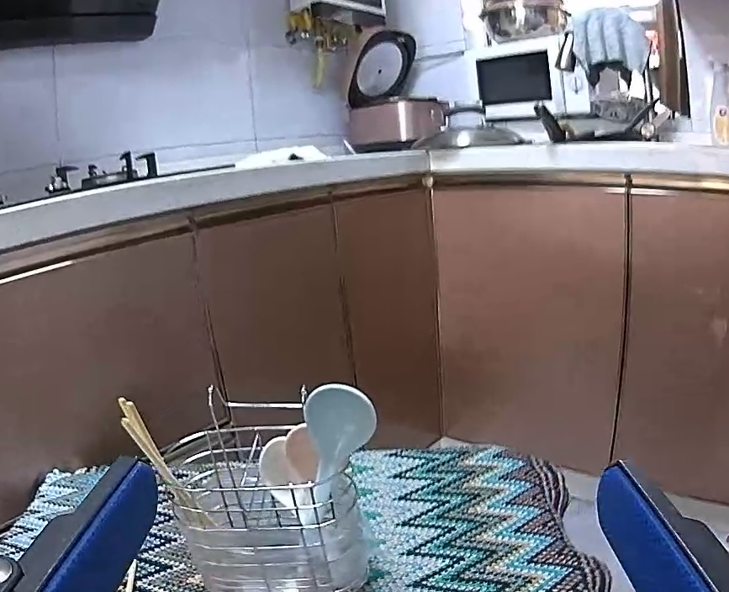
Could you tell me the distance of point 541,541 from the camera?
406 millimetres

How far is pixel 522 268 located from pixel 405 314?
0.27 m

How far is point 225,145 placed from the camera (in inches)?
54.36

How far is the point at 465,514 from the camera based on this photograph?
462mm

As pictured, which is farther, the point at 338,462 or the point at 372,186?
the point at 372,186

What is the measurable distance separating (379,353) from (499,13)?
1.15 m

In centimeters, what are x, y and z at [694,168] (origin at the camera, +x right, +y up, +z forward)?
(58.4, 23.1, 76.7)

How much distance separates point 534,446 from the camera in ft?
3.74

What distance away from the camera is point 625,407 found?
96.8 cm

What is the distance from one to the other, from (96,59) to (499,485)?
1.24 meters

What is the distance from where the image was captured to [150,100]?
3.878ft

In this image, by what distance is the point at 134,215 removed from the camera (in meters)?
0.63

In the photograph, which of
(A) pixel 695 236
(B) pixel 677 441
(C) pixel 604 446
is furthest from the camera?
(C) pixel 604 446

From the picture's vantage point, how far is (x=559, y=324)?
102.7cm

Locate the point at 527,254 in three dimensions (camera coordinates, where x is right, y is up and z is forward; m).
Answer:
(0.338, 0.088, 1.038)

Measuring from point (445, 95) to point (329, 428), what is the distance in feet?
5.07

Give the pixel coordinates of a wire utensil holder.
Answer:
[274,521]

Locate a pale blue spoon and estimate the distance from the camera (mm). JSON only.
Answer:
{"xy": [337, 420], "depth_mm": 349}
